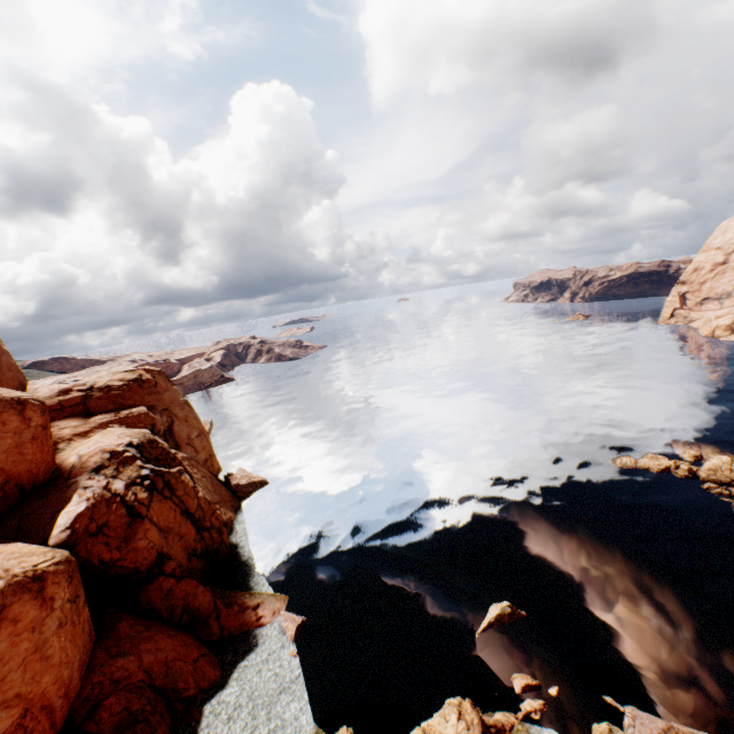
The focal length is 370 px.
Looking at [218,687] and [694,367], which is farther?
[694,367]

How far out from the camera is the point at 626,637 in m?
25.3

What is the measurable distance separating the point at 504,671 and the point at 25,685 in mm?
27578

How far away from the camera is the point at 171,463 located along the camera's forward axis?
37062 millimetres

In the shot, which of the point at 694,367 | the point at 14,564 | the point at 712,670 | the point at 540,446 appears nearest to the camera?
the point at 14,564

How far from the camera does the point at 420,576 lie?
3312 cm

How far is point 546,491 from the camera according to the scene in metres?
41.9

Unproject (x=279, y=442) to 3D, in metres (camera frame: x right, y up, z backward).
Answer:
(-16.47, -14.10, -68.88)

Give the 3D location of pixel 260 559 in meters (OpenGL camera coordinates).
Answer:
(-11.20, -20.28, -38.75)

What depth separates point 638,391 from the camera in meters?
64.4

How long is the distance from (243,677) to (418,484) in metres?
27.4

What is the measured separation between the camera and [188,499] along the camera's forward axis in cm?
3569

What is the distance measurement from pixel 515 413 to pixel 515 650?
43.1 m

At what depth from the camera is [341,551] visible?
125 feet

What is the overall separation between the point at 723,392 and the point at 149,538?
8051cm

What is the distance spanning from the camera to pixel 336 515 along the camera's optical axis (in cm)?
4397

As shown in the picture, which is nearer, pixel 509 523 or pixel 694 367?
pixel 509 523

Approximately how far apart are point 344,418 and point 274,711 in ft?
175

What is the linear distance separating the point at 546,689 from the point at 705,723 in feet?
26.1

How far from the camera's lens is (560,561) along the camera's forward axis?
106 ft

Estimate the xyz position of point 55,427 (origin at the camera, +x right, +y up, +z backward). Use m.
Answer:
(-35.10, -6.79, -41.38)

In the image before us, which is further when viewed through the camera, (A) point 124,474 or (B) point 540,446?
(B) point 540,446

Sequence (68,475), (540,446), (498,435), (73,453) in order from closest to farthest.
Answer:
(68,475)
(73,453)
(540,446)
(498,435)
